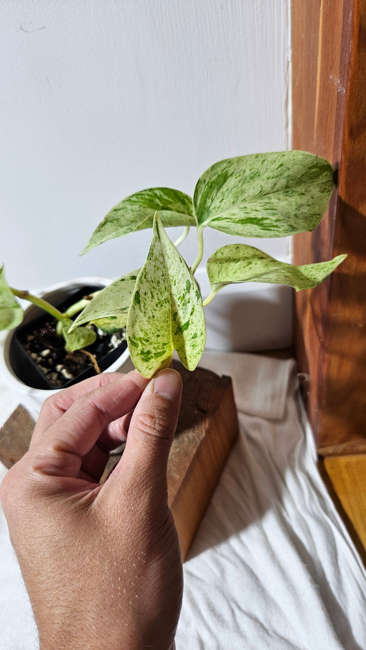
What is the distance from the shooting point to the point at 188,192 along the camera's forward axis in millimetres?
659

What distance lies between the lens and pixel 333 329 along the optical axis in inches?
19.2

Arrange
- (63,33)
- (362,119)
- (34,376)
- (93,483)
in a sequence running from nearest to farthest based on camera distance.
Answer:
(362,119) → (93,483) → (63,33) → (34,376)

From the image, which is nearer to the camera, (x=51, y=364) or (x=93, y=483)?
(x=93, y=483)

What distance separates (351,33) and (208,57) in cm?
26

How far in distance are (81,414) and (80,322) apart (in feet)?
0.27

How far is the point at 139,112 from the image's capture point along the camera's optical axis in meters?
0.57

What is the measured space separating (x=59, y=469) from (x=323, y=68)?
417 millimetres

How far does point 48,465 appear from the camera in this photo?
1.18ft

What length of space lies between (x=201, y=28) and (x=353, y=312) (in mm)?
369

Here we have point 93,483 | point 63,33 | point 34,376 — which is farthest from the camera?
point 34,376

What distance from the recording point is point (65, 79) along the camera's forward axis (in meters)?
0.54

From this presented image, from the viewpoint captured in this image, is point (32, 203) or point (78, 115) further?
point (32, 203)

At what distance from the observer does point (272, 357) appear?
2.78ft

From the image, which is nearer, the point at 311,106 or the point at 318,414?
the point at 311,106

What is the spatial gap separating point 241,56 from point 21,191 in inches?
14.5

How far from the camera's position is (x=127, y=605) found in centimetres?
33

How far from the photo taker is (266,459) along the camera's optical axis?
27.1 inches

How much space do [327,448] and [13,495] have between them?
48 centimetres

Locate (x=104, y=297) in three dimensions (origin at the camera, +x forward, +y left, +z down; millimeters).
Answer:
(398, 72, -25)

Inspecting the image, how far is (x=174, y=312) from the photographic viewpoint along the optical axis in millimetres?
301

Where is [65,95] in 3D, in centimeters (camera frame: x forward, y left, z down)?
(56, 15, -30)

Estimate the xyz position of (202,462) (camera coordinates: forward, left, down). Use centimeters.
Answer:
(60, -3, 19)
